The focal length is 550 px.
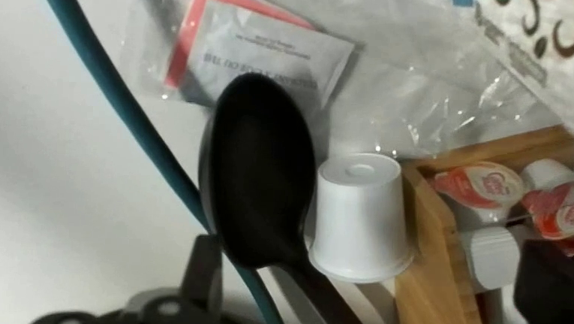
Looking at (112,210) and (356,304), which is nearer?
(112,210)

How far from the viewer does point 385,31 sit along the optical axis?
0.239 metres

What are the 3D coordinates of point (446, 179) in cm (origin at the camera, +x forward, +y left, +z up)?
(26.4, -7.6, -0.8)

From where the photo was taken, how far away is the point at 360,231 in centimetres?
24.0

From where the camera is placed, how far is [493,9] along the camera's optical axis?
0.618ft

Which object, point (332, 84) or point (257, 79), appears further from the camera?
point (332, 84)

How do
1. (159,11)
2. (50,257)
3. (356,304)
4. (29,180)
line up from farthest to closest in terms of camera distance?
1. (356,304)
2. (50,257)
3. (29,180)
4. (159,11)

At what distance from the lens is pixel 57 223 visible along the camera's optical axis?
24.8 centimetres

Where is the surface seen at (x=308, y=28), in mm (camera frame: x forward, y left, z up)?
(227, -9, 53)

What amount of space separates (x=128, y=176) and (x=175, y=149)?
24mm

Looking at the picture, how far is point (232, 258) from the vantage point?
0.230 meters

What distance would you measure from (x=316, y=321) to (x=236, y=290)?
0.051 metres

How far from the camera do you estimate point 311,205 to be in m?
0.262

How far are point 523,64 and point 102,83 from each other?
13.6cm

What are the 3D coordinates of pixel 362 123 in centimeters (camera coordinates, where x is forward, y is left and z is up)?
(25.8, -3.5, 1.7)

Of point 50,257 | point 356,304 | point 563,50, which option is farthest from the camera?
point 356,304

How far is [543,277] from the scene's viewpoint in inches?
5.73

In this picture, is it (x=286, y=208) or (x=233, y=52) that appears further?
(x=286, y=208)

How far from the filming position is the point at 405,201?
0.866ft

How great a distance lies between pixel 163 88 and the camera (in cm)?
22.7

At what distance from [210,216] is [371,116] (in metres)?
0.093

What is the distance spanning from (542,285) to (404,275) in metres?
0.152
